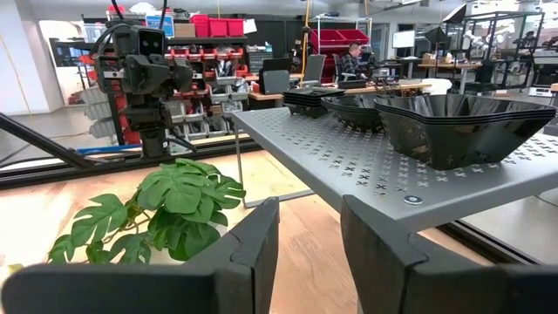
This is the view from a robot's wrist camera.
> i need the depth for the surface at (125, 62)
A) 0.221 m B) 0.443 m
B
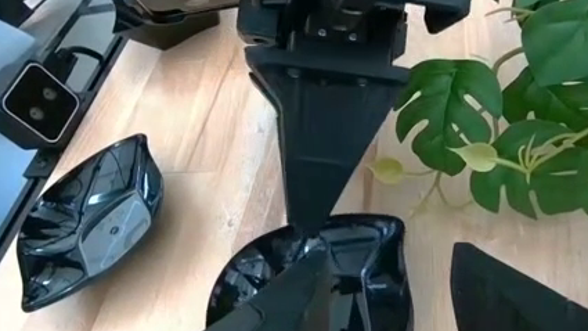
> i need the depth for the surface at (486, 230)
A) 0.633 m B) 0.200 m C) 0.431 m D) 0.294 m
B
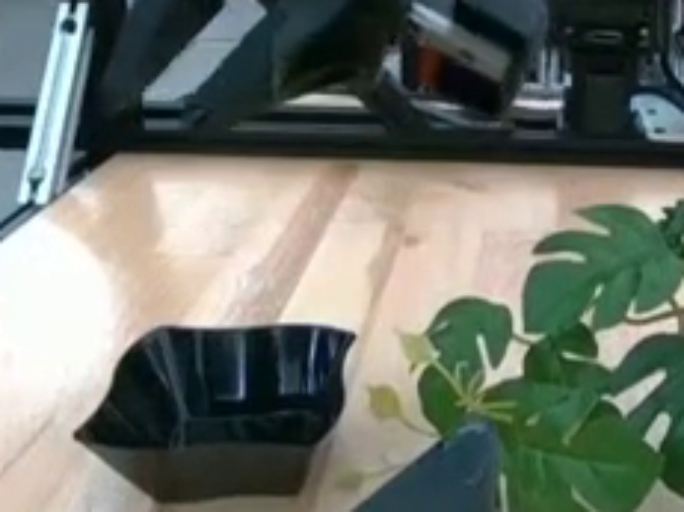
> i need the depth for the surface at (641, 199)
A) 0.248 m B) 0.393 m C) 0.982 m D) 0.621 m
D
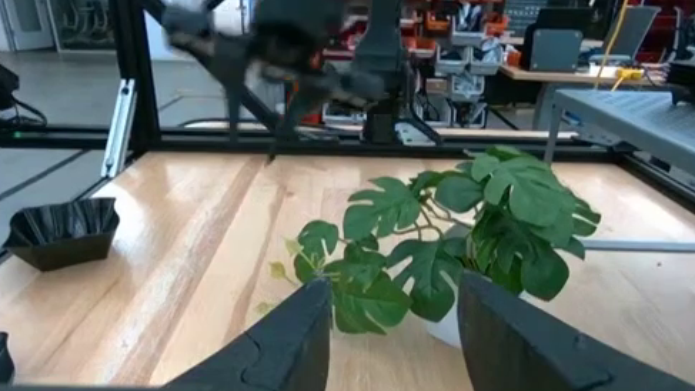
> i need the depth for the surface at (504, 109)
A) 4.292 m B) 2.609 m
B
